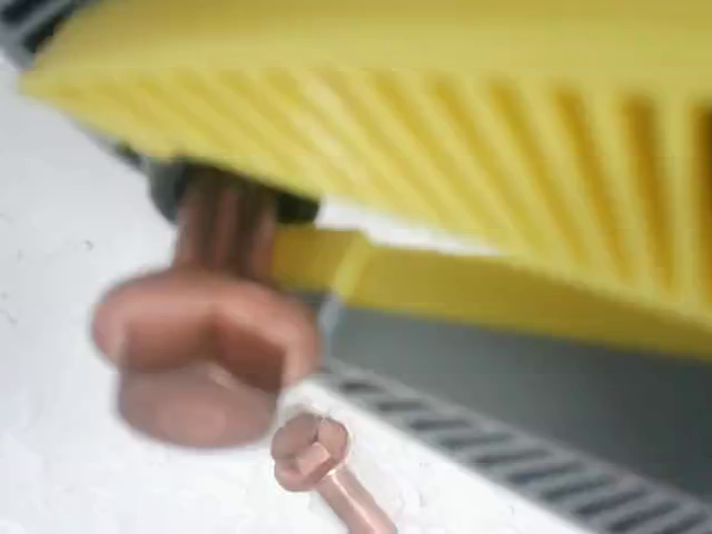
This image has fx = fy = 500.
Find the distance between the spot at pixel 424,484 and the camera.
7.2 in

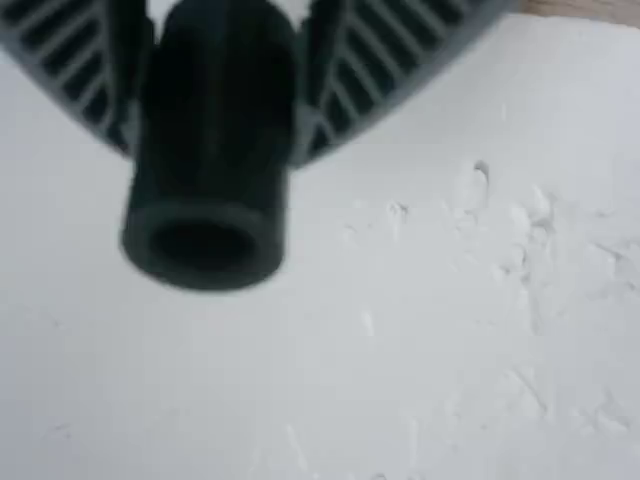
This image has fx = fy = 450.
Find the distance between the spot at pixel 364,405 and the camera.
9.4 in

